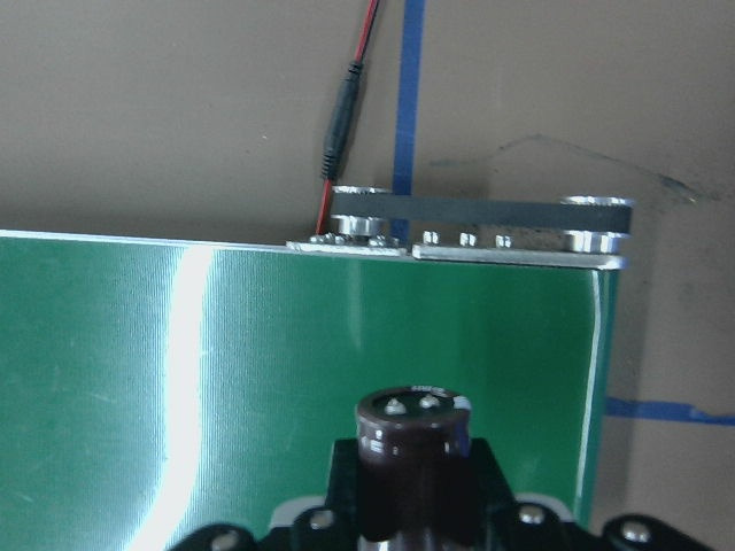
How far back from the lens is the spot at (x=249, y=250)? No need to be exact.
approx. 22 centimetres

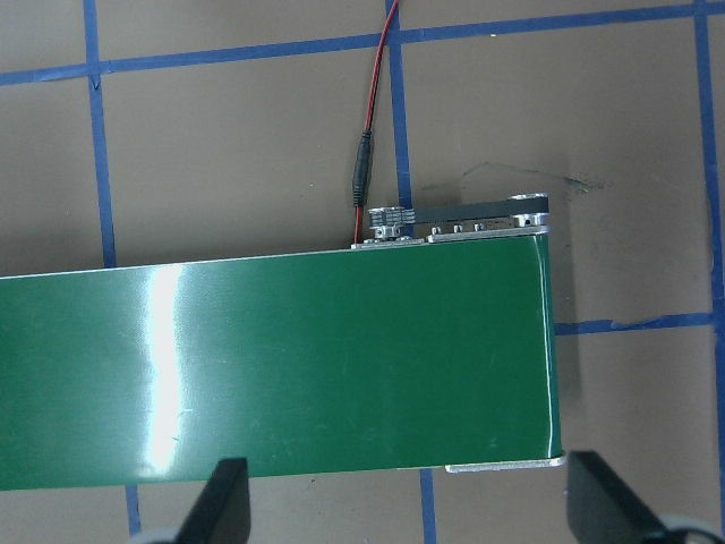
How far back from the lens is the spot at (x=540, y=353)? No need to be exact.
approx. 35 centimetres

